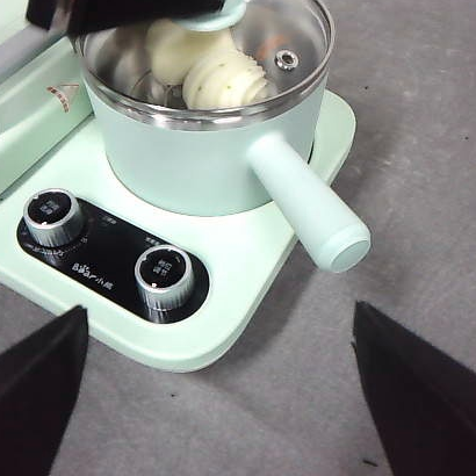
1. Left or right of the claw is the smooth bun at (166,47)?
Going by the photo, left.
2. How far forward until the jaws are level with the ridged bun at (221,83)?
Close to 22.7 cm.
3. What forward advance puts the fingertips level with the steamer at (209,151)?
Around 17.9 cm forward.
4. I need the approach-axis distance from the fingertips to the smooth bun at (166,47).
Around 26.2 cm forward.
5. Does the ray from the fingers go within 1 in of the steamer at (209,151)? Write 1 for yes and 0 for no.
1
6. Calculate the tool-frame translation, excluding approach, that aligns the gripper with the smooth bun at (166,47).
Shift 3.5 cm left and 3.8 cm up.
